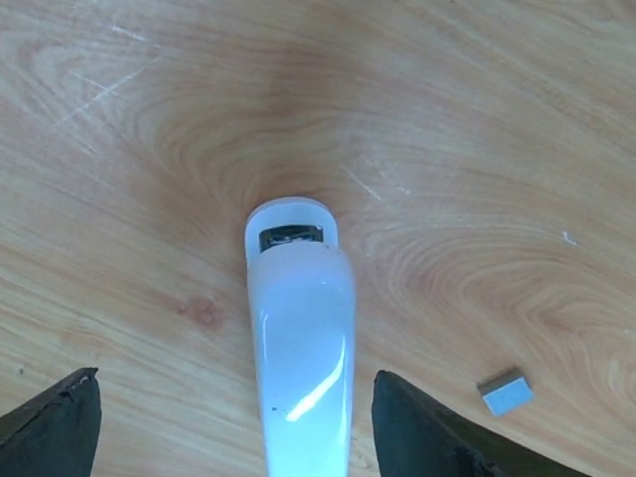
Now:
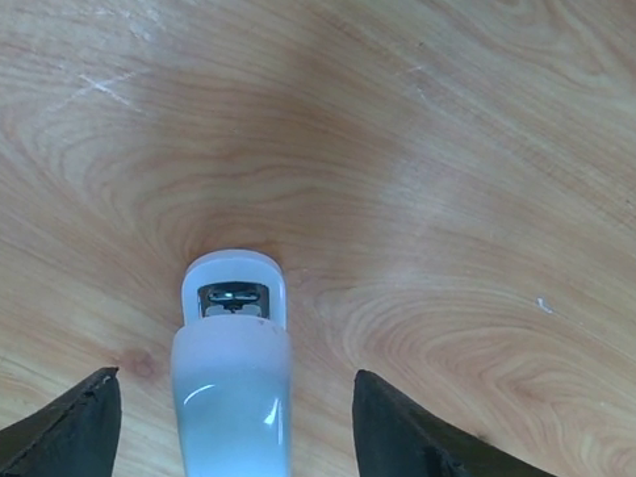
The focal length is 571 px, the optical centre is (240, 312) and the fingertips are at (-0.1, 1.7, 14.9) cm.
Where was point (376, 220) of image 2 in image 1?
[415, 164]
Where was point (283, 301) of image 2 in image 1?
[335, 242]
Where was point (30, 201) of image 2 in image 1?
[108, 162]
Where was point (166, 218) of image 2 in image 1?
[228, 172]
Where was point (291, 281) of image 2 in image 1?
[341, 225]
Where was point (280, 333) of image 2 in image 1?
[343, 256]
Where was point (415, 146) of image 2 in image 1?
[449, 94]
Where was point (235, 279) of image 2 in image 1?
[292, 222]
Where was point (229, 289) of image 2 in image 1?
[286, 233]
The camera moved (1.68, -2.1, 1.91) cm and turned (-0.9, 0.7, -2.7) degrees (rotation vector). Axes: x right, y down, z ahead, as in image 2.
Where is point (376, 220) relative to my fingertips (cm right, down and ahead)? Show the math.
Match in image 1: (415, 164)
Lens distortion: small
Without the rotation = (415, 164) rotated by (0.9, -0.7, 2.7) degrees = (415, 163)
Disparity in y = 163 - 220 = -57 px
Pixels from centre = 163 - 312 = -149 px
Depth = (focal length · move down - pixels from centre · move ahead) / disparity = (571 · (-2.1) - (-149) · 1.91) / (-57) = (-1199.1 - (-284.59)) / (-57) = -914.51 / (-57) = 16.0 cm
Right of the camera = (x - centre x) · depth / focal length = (376 - 240) · 16.0 / 571 = 3.8 cm
Down from the camera = (y - centre y) · depth / focal length = (220 - 312) · 16.0 / 571 = -2.6 cm
Offset = (right, down, depth) - fingertips = (3.8, -2.6, 16.0) - (-0.1, 1.7, 14.9) = (3.9, -4.3, 1.1) cm
Would the fingertips close on that exact spot? no
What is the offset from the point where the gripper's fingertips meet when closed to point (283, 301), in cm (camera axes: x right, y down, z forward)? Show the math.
Match in image 1: (335, 242)
Lens distortion: small
Without the rotation = (335, 242) rotated by (0.9, -0.7, 2.7) degrees = (331, 237)
Disparity in y = 237 - 301 = -64 px
Pixels from centre = 237 - 312 = -75 px
Depth = (focal length · move down - pixels from centre · move ahead) / disparity = (571 · (-2.1) - (-75) · 1.91) / (-64) = (-1199.1 - (-143.25)) / (-64) = -1055.85 / (-64) = 16.5 cm
Right of the camera = (x - centre x) · depth / focal length = (283 - 240) · 16.5 / 571 = 1.2 cm
Down from the camera = (y - centre y) · depth / focal length = (301 - 312) · 16.5 / 571 = -0.3 cm
Offset = (right, down, depth) - fingertips = (1.2, -0.3, 16.5) - (-0.1, 1.7, 14.9) = (1.3, -2.0, 1.6) cm
Would the fingertips close on that exact spot? no
